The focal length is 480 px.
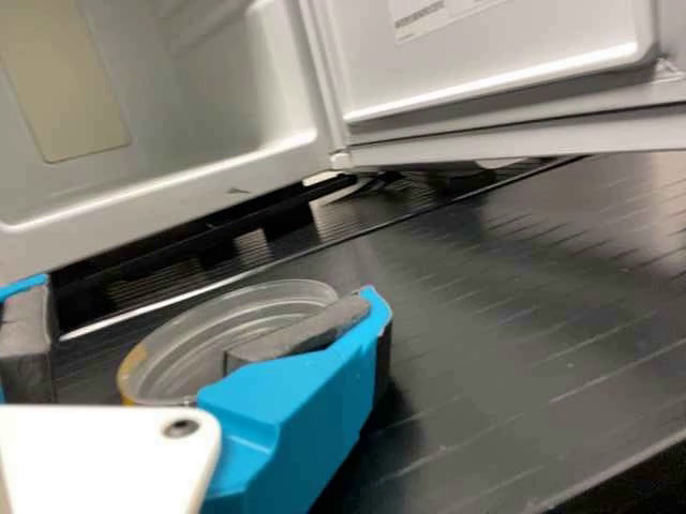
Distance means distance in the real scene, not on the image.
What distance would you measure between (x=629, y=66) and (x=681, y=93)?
23mm

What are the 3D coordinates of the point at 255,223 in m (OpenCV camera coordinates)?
(-0.071, -0.026, 0.409)

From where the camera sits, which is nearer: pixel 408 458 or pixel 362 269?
pixel 408 458

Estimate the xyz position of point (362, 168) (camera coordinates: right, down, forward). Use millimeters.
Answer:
(22, -79, 445)

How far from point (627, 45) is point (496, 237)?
106 mm

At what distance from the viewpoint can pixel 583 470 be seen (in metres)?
0.108

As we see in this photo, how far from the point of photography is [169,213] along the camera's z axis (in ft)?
1.224

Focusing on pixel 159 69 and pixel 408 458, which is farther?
pixel 159 69

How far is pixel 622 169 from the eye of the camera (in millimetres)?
315

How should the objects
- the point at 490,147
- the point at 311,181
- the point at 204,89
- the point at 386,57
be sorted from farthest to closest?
the point at 204,89 → the point at 311,181 → the point at 386,57 → the point at 490,147

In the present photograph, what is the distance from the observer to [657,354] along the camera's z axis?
5.42 inches

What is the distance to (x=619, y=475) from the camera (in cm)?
10.5

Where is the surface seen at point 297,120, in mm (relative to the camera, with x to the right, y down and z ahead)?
(-41, -129, 468)

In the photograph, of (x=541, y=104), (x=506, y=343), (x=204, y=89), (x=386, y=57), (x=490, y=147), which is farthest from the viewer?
(x=204, y=89)

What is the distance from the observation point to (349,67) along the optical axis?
0.393m

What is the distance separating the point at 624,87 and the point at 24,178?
0.591 m

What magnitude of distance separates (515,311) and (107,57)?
0.599 m

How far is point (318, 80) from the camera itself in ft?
1.449

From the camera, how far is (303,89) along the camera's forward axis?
44.4 centimetres

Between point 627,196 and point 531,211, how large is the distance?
50mm

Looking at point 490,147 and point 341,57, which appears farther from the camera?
point 341,57

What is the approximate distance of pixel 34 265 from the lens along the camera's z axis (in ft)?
1.043

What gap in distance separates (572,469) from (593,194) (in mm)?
221
